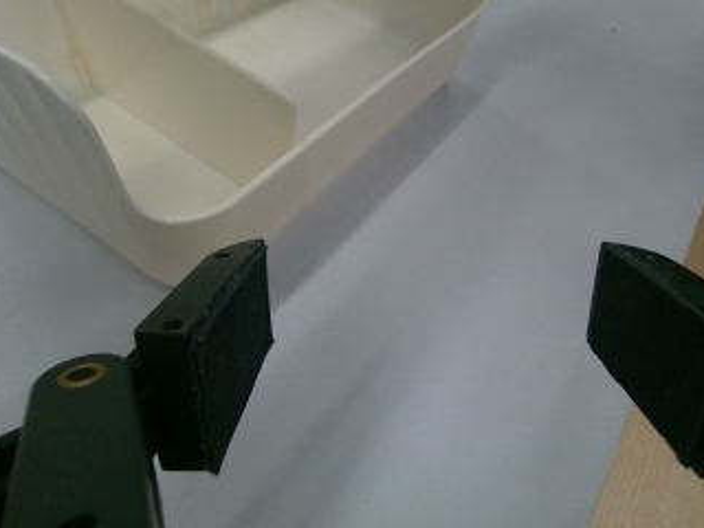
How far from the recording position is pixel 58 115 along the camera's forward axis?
112 mm

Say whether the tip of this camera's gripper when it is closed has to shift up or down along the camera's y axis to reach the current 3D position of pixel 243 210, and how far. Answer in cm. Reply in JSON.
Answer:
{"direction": "up", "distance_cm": 1.9}

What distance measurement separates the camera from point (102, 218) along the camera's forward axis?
0.509 feet

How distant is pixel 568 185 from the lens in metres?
0.249

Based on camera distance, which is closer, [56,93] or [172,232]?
[56,93]

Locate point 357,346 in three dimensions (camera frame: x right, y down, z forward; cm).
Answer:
(0.2, 3.2, 18.3)

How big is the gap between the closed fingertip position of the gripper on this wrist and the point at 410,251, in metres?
0.100

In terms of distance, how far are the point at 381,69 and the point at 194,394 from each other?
250mm

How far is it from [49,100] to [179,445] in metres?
0.083

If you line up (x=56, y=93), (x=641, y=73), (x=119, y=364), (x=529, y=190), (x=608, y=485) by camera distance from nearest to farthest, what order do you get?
(x=119, y=364) < (x=56, y=93) < (x=608, y=485) < (x=529, y=190) < (x=641, y=73)

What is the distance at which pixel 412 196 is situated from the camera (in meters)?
0.229

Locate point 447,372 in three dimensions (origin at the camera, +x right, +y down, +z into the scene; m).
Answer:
(0.037, 0.042, 0.181)

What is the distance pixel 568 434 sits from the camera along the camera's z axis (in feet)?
0.570

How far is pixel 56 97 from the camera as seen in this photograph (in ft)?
0.345

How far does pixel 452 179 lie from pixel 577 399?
118 mm

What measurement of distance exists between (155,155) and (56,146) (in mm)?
89

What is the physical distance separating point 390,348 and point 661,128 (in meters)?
0.242

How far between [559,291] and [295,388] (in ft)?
0.406

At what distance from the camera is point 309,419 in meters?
0.166

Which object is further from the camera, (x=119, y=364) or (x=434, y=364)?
(x=434, y=364)

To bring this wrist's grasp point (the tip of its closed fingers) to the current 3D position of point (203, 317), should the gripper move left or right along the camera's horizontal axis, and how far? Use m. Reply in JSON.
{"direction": "left", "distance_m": 0.039}

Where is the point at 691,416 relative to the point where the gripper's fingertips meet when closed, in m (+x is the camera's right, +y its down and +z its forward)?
(0.036, 0.022, -0.039)

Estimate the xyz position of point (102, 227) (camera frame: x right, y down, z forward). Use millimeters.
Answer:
(-82, -12, 163)

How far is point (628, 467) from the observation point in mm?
171

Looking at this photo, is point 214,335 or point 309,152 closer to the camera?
point 214,335

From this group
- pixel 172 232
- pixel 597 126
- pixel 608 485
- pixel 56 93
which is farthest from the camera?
pixel 597 126

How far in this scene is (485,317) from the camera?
19.7 centimetres
